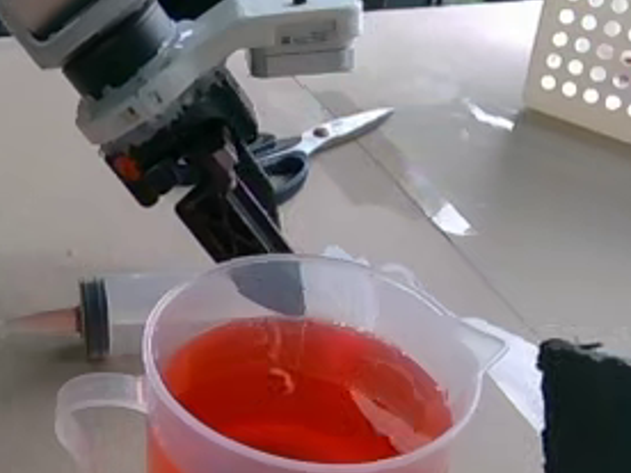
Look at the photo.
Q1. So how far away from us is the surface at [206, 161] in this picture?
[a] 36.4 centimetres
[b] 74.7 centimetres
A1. [a]

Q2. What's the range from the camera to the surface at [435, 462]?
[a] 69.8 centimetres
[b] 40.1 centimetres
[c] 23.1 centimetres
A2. [c]

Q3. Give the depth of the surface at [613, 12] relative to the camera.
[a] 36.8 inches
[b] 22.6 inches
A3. [b]

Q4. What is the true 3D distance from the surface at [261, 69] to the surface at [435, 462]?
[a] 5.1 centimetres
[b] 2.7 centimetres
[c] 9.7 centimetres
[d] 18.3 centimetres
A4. [d]

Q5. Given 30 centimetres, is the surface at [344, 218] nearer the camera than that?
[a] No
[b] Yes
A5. [a]

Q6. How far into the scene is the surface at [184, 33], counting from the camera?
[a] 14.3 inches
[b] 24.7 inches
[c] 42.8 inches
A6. [a]

